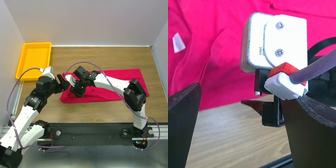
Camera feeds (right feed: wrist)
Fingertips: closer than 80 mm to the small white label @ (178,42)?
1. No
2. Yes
1

